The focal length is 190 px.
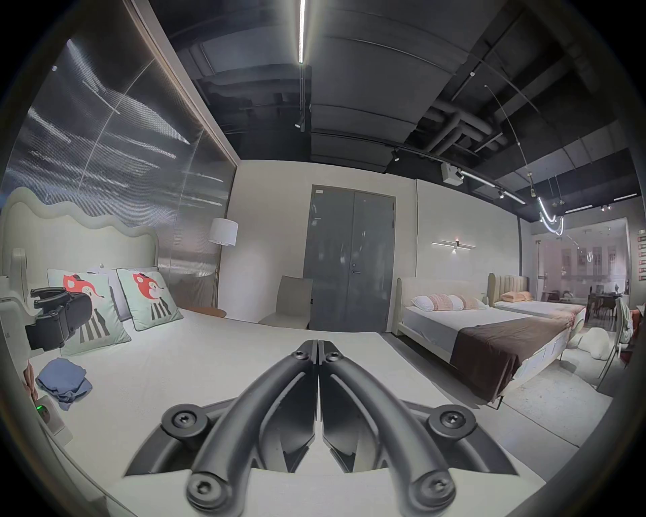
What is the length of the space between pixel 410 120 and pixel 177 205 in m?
2.831

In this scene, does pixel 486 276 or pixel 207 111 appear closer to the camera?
pixel 207 111

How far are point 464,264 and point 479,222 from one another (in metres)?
1.117

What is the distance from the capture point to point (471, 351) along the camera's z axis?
1188mm

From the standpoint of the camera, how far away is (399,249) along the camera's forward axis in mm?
3052

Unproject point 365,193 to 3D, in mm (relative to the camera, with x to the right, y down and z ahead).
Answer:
(717, -1120, 3062)

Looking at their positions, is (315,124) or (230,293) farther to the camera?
(230,293)

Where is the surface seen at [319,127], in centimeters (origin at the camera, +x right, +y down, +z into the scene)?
(-4.5, -174.6, 214.1)

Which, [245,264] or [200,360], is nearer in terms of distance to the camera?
[200,360]

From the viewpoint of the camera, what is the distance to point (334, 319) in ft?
9.548

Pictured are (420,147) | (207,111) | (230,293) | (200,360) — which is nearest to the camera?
(200,360)

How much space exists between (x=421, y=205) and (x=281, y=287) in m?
2.786

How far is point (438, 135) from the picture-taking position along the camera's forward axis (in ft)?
8.153

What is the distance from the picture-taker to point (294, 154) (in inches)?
118.54

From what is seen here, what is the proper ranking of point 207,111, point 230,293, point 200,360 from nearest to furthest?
point 200,360 < point 207,111 < point 230,293

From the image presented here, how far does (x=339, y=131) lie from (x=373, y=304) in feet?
8.660

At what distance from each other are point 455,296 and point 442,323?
1.213 metres

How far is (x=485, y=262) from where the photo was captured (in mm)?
3150

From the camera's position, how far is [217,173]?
2.360 metres

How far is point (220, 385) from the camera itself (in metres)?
0.512

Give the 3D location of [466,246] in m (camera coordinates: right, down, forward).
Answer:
(2.859, -0.260, 3.119)

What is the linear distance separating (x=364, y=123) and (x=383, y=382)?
8.448ft

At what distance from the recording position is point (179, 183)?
158.5 centimetres
